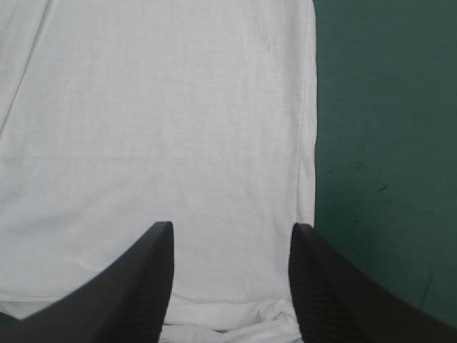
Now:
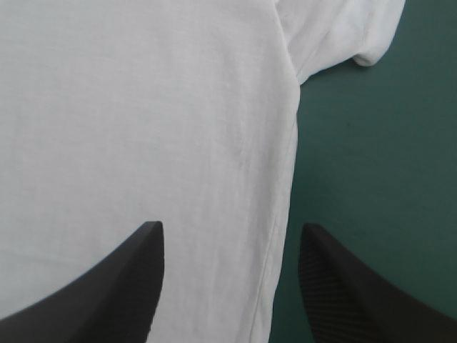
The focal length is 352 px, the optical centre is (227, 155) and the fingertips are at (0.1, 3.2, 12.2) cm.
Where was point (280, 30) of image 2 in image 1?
out of view
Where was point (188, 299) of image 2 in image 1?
[239, 169]
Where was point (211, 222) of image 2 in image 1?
[250, 100]
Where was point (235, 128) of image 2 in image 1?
[260, 17]
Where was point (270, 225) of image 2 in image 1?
[301, 87]
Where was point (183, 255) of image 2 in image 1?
[231, 132]
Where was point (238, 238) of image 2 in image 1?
[275, 109]
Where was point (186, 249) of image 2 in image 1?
[232, 127]
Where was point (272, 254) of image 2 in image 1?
[306, 112]
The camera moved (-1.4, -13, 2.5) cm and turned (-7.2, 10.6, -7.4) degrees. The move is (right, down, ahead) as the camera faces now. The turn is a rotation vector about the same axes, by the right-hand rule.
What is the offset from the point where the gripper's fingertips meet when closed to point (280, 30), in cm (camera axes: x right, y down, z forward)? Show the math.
Match in image 1: out of view, so can't triangulate
Depth ≈ 25.6 cm
Right of the camera = (x − centre x) × depth ÷ focal length = (280 − 227) × 25.6 ÷ 352 = 3.9 cm
Down from the camera = (y − centre y) × depth ÷ focal length = (30 − 155) × 25.6 ÷ 352 = -9.1 cm
From the fingertips = (right, down, depth) − fingertips = (3.9, -9.1, 25.6) − (0.1, 3.2, 12.2) = (3.8, -12.3, 13.4) cm
Between the fingers? no
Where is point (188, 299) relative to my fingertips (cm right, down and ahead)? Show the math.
Match in image 1: (239, 169)
Lens distortion: small
With the camera's turn undone = (239, 169) rotated by (7.2, -10.6, 7.4) degrees = (174, 122)
Parallax in y = 122 − 299 = -177 px
Pixels from centre = 122 − 155 = -33 px
Depth = (focal length × move down − pixels from centre × move ahead) ÷ parallax = (352 × (-13) − (-33) × 2.5) ÷ (-177) = (-4576 − (-82.5)) ÷ (-177) = -4493.5 ÷ (-177) = 25.4 cm
Right of the camera = (x − centre x) × depth ÷ focal length = (188 − 227) × 25.4 ÷ 352 = -2.8 cm
Down from the camera = (y − centre y) × depth ÷ focal length = (299 − 155) × 25.4 ÷ 352 = 10.4 cm
From the fingertips = (right, down, depth) − fingertips = (-2.8, 10.4, 25.4) − (0.1, 3.2, 12.2) = (-2.9, 7.2, 13.2) cm
Between the fingers? no
